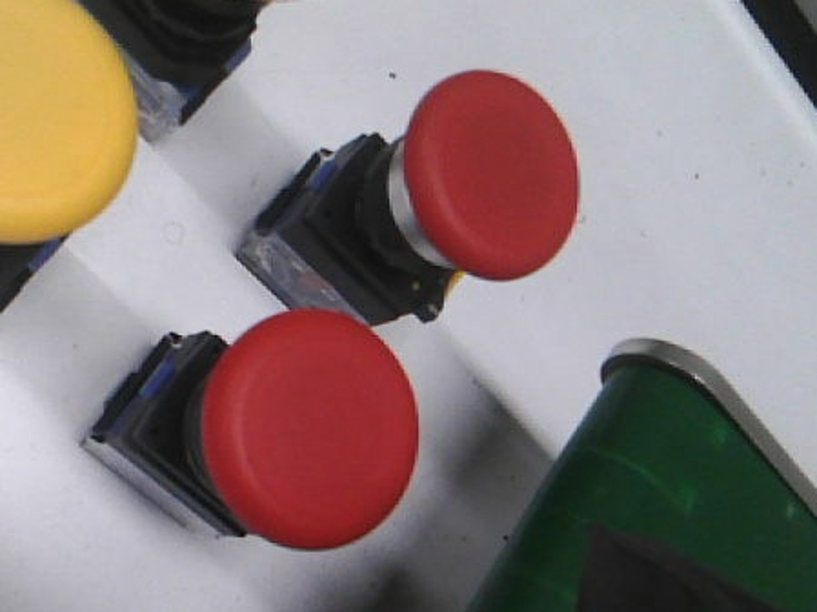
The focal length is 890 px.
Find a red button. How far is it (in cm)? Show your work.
Position in the image: (310, 412)
Edge pixels: (310, 310), (310, 547)
Apparent span = 547 - 310 = 237 px
True span ≈ 3.8 cm
Depth = focal length * true span / apparent span = 890 * 3.8 / 237 = 14.3 cm
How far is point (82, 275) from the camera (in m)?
0.20
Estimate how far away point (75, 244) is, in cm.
20.5
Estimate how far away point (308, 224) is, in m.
0.19
